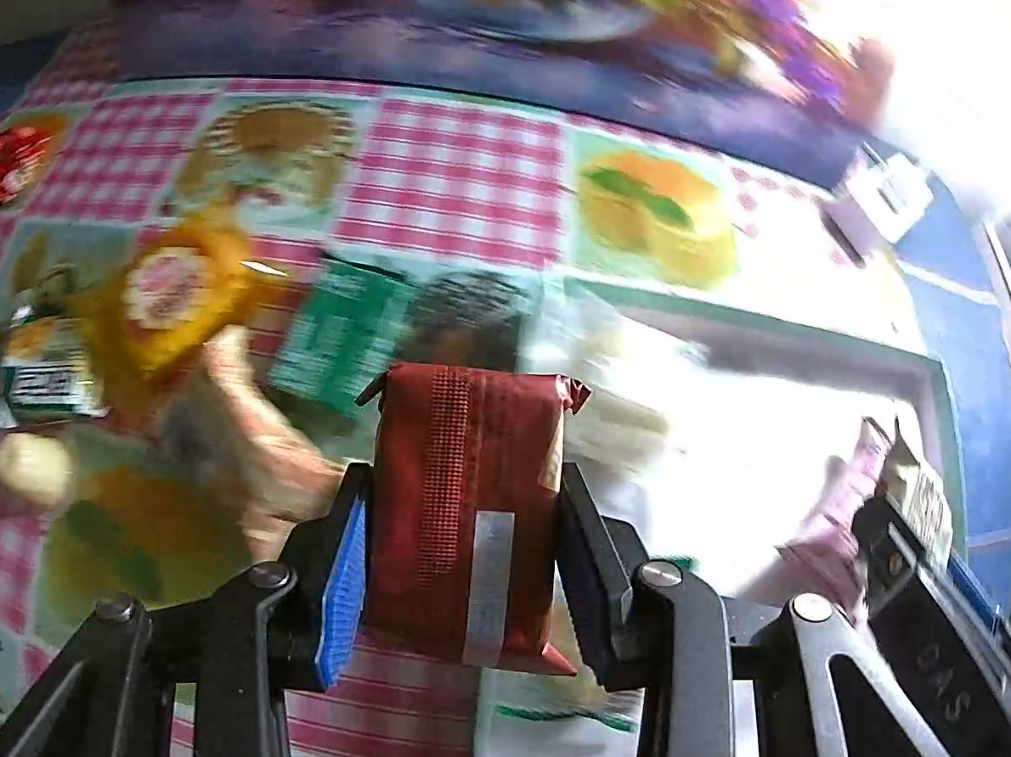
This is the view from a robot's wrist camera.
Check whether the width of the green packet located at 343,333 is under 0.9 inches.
No.

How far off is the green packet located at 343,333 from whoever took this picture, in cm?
22.1 centimeters.

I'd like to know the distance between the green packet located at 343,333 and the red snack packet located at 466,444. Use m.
0.131 meters.

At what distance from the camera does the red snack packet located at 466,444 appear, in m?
0.104 meters.

